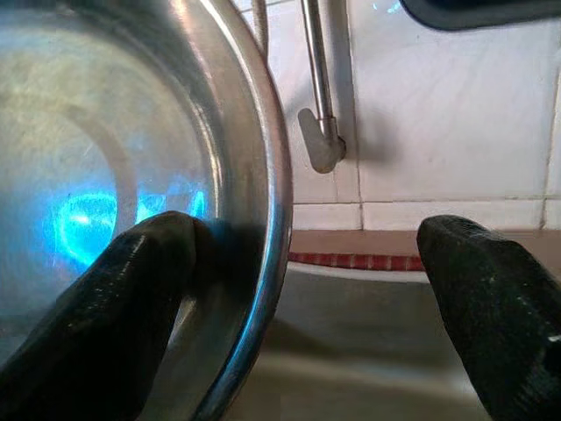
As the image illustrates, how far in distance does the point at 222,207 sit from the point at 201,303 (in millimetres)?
28

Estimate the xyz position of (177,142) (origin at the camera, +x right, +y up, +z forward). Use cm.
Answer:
(-3.3, 1.9, 11.1)

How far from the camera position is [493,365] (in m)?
0.065

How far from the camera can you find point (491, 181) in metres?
0.381

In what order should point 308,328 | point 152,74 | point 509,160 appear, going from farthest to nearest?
point 308,328 > point 509,160 > point 152,74

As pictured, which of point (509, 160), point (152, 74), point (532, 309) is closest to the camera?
point (532, 309)

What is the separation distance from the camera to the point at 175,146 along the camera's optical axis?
0.112m

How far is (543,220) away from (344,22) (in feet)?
0.983

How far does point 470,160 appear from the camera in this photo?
1.249 feet

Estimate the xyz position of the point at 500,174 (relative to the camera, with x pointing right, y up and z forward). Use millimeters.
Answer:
(234, 32, 376)

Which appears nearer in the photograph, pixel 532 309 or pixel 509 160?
pixel 532 309

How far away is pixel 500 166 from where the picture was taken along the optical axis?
373 millimetres

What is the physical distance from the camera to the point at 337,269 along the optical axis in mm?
380

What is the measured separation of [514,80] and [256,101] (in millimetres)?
363

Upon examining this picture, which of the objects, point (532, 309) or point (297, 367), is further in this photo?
point (297, 367)

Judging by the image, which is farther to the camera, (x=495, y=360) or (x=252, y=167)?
(x=252, y=167)

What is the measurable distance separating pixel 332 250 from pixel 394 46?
0.232m

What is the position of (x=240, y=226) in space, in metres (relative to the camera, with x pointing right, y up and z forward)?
(-0.011, -0.006, 0.097)

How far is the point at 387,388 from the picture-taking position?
391 mm

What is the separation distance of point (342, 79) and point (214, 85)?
1.071 ft

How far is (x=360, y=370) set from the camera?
40.9cm

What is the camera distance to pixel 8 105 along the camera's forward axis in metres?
0.116

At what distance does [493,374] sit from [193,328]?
73 millimetres
